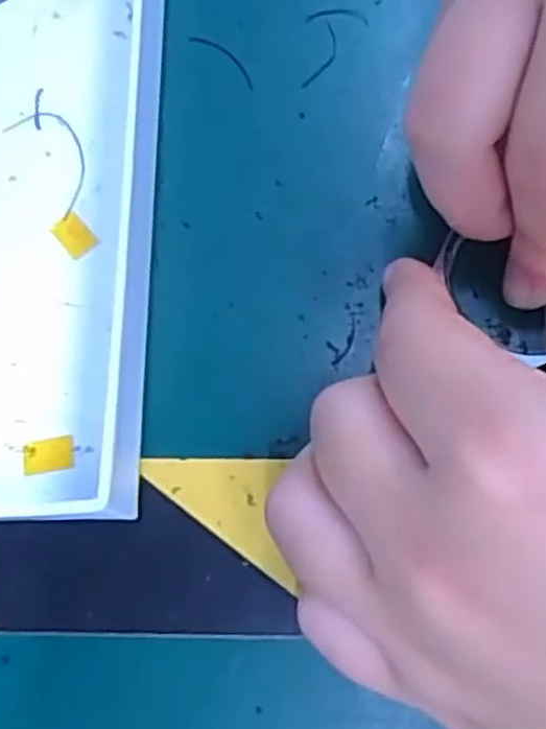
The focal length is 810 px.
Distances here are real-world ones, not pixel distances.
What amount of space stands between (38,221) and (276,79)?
0.243 feet

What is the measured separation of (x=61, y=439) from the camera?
0.193 meters

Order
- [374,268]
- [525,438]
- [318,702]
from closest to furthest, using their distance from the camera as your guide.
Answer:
[525,438] < [318,702] < [374,268]

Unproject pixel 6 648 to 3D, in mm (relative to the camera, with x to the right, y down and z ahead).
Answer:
(-59, 63, 187)

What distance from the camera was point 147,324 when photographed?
7.92 inches

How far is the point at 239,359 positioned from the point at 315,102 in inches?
2.92

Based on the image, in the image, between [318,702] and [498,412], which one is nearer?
[498,412]

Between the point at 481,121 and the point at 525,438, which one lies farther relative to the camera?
the point at 481,121

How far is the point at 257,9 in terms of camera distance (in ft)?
0.733

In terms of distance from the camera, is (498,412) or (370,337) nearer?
(498,412)

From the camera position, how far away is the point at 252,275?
0.669 feet

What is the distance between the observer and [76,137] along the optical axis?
21.4cm

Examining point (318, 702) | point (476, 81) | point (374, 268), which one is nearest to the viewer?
point (476, 81)

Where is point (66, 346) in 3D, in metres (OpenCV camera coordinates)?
(-0.050, -0.005, 0.200)

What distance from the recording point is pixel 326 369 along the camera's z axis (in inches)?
7.77

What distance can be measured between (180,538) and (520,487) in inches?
3.66

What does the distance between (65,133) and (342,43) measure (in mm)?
79

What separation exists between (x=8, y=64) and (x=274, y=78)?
7.2 cm

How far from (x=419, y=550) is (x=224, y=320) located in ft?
0.288

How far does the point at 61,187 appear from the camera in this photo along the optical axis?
21.0cm

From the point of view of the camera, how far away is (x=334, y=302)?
0.658ft

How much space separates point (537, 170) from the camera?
154mm

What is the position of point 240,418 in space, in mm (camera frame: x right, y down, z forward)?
(-8, 13, 196)
